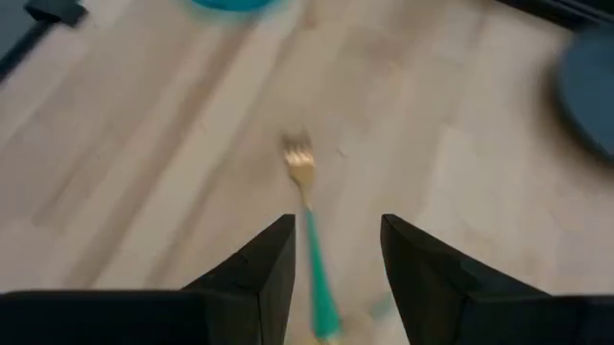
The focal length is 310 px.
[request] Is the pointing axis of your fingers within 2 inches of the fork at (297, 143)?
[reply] Yes.
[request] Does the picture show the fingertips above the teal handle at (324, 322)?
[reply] Yes.
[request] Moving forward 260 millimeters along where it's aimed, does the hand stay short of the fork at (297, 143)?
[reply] No.
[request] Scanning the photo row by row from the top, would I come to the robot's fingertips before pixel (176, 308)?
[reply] Yes.
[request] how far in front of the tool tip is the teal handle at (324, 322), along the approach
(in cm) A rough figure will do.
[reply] Still 10 centimeters.
